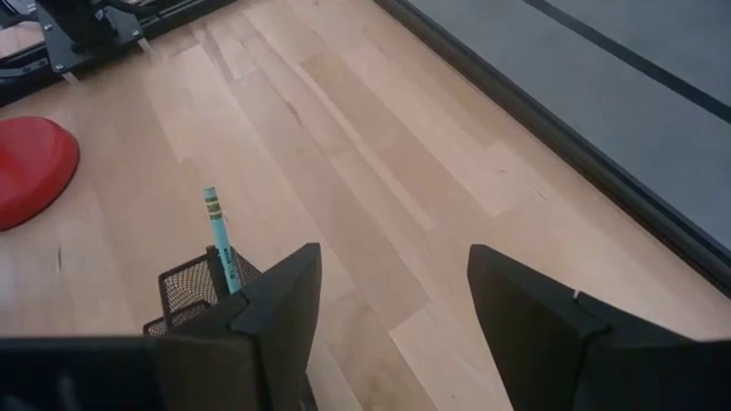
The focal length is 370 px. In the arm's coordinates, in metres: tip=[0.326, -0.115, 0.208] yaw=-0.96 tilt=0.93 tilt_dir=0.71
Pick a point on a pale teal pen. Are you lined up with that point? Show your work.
Pale teal pen: at (218, 242)
Spot straight below the gripper: (413, 375)
Gap right in the picture ≈ -0.121 m
Gap up in the picture ≈ 0.066 m
Picture right, in the arm's axes = (cos(yaw), sin(yaw)) = (cos(-0.96), sin(-0.96)) = (0.574, -0.819)
Picture up, in the arm's axes = (-sin(yaw), cos(yaw)) = (0.819, 0.574)
Move = gap right × picture right + gap up × picture up = -0.121 × (0.574, -0.819) + 0.066 × (0.819, 0.574) = (-0.015, 0.137) m
Goal = tip + move = (0.326, -0.115) + (-0.015, 0.137) = (0.311, 0.022) m
Length of the move = √((-0.015)² + 0.137²) = 0.138 m
Lined up (within 0.02 m)? 0.138 ≥ 0.02, so no
